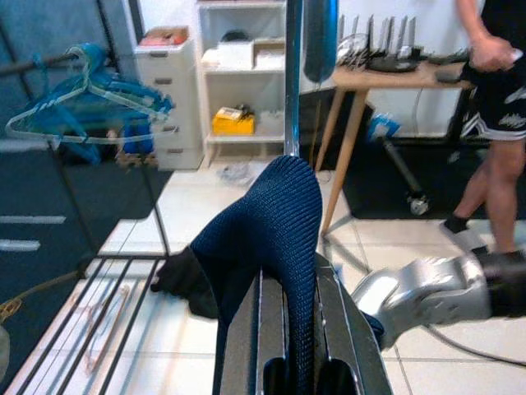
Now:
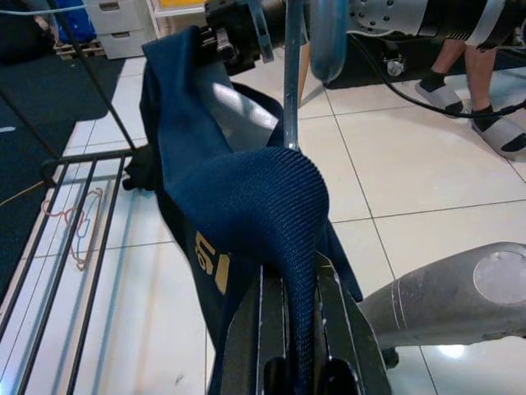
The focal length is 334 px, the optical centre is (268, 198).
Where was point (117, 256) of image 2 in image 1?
[130, 361]
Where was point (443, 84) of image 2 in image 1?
[467, 227]
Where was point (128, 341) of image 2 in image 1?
out of view
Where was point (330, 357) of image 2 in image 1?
on the gripper
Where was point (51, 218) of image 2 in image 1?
[76, 311]
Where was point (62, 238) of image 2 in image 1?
[79, 333]
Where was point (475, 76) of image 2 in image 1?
[498, 225]
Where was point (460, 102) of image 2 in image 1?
[486, 246]
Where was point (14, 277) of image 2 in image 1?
[21, 371]
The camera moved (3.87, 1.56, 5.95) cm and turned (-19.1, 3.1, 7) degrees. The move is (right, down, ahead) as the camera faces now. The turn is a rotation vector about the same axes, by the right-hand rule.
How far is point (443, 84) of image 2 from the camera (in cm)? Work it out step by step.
In image 1: (467, 227)
Lens distortion: small
Corrected for the turn = (467, 227) rotated by (19.1, -3.1, -7) degrees = (446, 91)
Parallax in y = 91 − 84 = 7 px, too small to triangulate
Depth ≈ 143.5 cm
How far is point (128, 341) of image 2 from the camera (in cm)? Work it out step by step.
In image 1: out of view, so can't triangulate
Depth ≈ 91.8 cm
